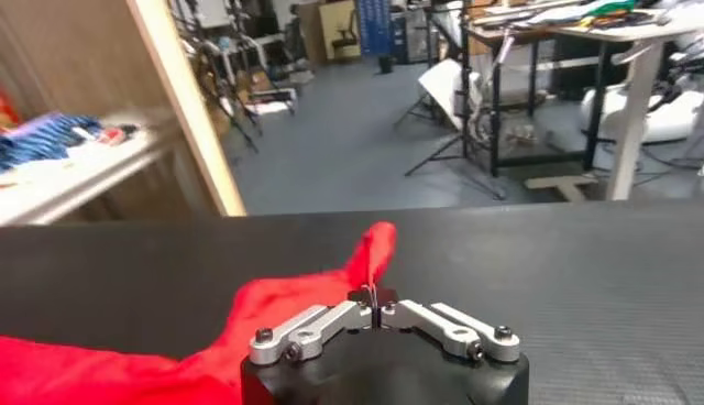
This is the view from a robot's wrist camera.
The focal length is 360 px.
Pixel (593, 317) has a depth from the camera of 0.22 meters.
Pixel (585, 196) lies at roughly 1.67 meters from the camera.
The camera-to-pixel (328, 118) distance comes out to 3.70 meters.
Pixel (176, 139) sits 1.00 meters from the camera.
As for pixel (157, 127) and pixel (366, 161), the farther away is pixel (366, 161).
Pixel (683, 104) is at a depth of 1.99 meters.
